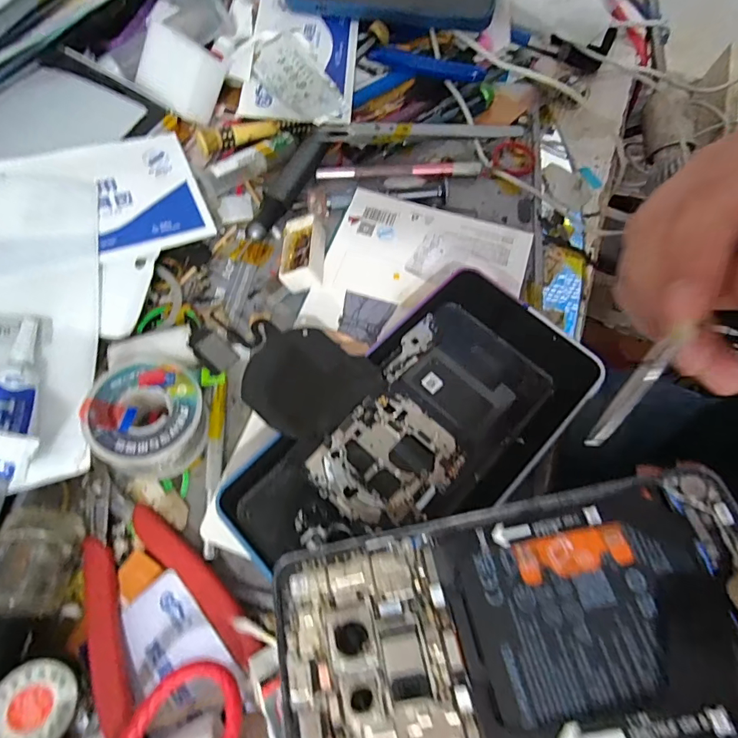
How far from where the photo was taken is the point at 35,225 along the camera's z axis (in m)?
0.245

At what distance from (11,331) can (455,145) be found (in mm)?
309

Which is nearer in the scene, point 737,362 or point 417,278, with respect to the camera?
point 737,362

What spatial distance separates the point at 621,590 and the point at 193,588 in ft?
0.554

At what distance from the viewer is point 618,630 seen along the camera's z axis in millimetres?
146

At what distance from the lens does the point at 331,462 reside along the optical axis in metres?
0.214

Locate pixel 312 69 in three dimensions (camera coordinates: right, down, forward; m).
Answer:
(-0.043, -0.224, 0.324)

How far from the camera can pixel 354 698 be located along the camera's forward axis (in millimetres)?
144

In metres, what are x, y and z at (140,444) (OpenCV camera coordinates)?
(-0.106, 0.035, 0.204)

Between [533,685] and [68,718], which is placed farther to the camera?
[68,718]

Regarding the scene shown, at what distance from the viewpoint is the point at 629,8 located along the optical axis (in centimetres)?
40.6

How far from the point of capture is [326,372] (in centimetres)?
23.1

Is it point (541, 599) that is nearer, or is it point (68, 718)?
point (541, 599)

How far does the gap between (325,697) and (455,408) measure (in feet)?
0.441

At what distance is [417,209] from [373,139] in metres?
0.067

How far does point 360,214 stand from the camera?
0.293 m

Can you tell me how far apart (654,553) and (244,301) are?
0.236 meters

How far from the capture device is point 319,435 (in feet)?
0.714

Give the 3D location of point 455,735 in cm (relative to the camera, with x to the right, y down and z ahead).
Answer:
(2.5, 10.9, 13.9)

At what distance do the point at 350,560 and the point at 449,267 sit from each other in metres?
0.183

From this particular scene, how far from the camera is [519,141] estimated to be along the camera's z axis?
1.101 ft

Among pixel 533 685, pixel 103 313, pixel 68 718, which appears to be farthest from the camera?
pixel 103 313

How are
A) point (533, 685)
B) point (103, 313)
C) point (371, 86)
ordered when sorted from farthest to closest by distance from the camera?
point (371, 86) → point (103, 313) → point (533, 685)
